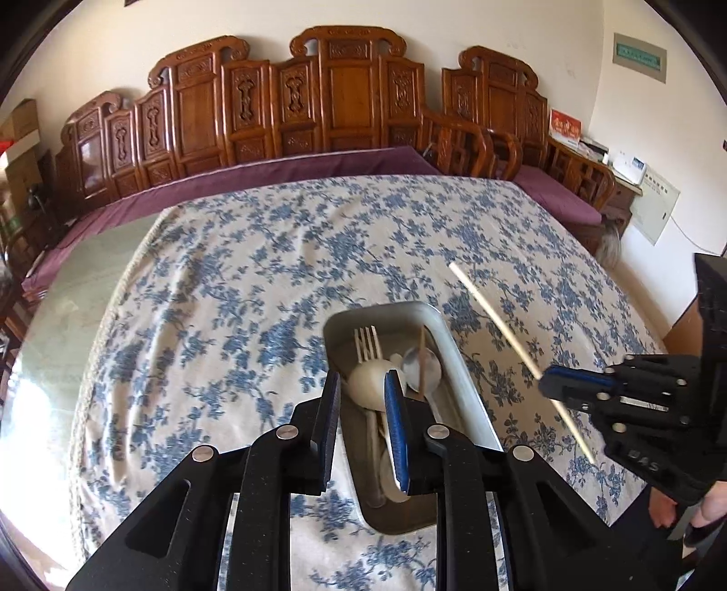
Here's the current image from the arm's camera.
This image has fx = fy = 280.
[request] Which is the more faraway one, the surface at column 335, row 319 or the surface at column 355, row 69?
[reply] The surface at column 355, row 69.
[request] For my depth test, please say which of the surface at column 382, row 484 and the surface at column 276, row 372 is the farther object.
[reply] The surface at column 276, row 372.
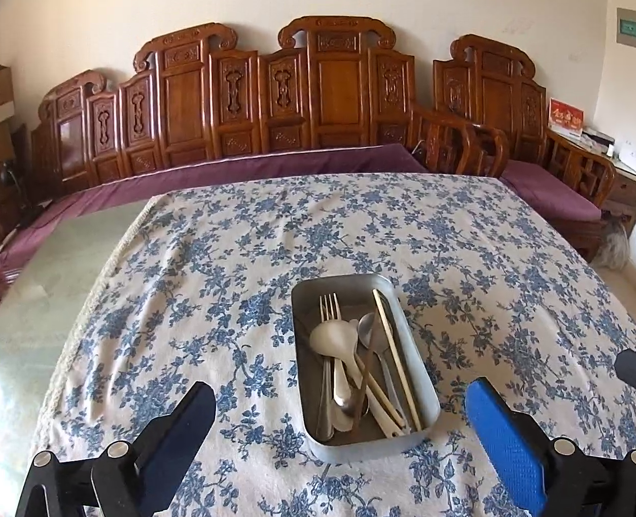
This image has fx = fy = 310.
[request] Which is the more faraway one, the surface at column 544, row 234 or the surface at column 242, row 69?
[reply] The surface at column 242, row 69.
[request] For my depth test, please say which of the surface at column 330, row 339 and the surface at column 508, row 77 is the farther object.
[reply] The surface at column 508, row 77.
